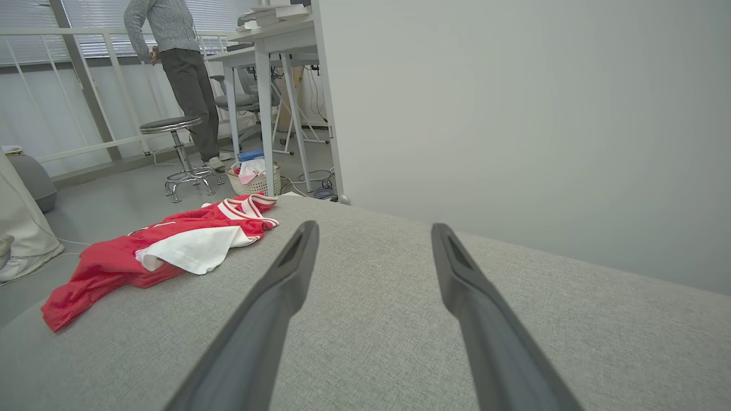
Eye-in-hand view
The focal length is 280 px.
Which object has the greater depth, the spot at pixel (369, 395) or the spot at pixel (337, 335)?
The spot at pixel (337, 335).

Looking at this photo, what's the depth of the spot at pixel (345, 99)?
29.0in.

Tell me the distance between the spot at pixel (418, 351) and the spot at pixel (369, 395).
2.1in.

The spot at pixel (531, 127) and the spot at pixel (491, 256): distance?
11.6in.

Let me know the depth of the spot at pixel (531, 127).
19.9in.

Compute the depth of the spot at pixel (133, 327) in camera coordinates.
11.7in.

